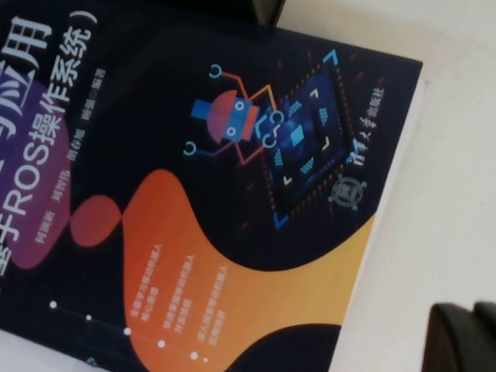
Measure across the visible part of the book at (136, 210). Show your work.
Real span ≈ 17.2 cm
Edges: (99, 367), (185, 9)
Span in the image = √((185 − 99)² + (367 − 9)²) = 368 px
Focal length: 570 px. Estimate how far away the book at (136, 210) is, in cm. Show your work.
Distance = focal length × real span ÷ span in the image = 570 × 17.2 ÷ 368 = 26.6 cm
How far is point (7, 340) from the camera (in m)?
0.302
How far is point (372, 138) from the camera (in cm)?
25.1
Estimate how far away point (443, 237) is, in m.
0.288
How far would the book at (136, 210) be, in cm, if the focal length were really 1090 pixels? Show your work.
Distance = focal length × real span ÷ span in the image = 1090 × 17.2 ÷ 368 = 50.9 cm
